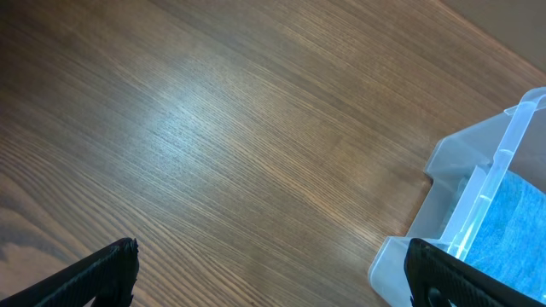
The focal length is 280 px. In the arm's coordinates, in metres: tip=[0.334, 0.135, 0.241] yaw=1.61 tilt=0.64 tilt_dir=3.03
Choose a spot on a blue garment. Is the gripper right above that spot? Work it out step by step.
Blue garment: pixel (507, 252)
Where the gripper would land: (248, 216)
Error right in the image ~ 0.289 m
Error up in the image ~ -0.035 m
Image right, in the arm's axes = (cos(yaw), sin(yaw)) = (cos(1.61), sin(1.61)) = (-0.039, 0.999)
Image up, in the arm's axes = (-sin(yaw), cos(yaw)) = (-0.999, -0.039)
Move = error right * image right + error up * image up = 0.289 * (-0.039, 0.999) + (-0.035) * (-0.999, -0.039) = (0.024, 0.290) m
New position = tip + move = (0.334, 0.135) + (0.024, 0.290) = (0.358, 0.425) m
Length of the move = sqrt(0.024**2 + 0.290**2) = 0.291 m
Lined up (within 0.02 m)? 0.291 >= 0.02, so no
